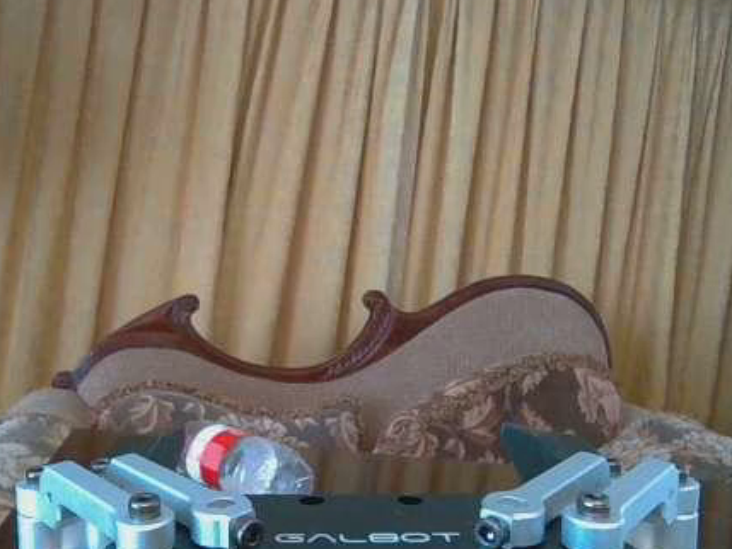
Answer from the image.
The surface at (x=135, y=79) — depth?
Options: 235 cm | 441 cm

235 cm

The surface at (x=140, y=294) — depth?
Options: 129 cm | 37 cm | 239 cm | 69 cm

239 cm

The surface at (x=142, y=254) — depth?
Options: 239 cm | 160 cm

239 cm

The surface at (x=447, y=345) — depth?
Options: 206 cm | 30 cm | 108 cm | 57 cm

206 cm

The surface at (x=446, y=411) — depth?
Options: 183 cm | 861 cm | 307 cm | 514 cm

183 cm

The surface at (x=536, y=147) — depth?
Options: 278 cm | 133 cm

278 cm

